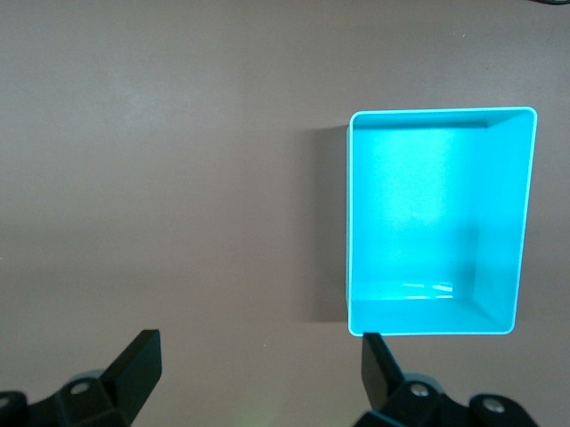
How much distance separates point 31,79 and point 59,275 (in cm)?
33.0

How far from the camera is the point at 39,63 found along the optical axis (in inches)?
21.22

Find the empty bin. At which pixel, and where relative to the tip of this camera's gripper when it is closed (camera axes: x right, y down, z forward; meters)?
(499, 222), offset (0.327, -0.048, 0.346)

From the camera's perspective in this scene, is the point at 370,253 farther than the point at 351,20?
Yes

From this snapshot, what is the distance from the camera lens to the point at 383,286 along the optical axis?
592 millimetres

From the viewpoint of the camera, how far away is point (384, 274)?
0.588m

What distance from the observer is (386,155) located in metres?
0.549

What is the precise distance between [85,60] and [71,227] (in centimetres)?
27.6

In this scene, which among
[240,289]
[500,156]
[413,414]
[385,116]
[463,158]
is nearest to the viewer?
[413,414]

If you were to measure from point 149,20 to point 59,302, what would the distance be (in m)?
0.509

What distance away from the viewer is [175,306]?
0.613 meters

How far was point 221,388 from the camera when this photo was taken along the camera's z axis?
64.3cm

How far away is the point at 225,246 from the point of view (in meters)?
0.588

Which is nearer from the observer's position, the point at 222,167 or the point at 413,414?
the point at 413,414

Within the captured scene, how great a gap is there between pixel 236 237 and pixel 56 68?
1.283 feet

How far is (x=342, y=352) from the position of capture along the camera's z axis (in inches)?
24.44

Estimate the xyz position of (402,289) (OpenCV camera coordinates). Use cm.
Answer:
(19.8, 12.9, 59.2)

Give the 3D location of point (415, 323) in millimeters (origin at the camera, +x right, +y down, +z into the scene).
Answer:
(195, 165, 521)
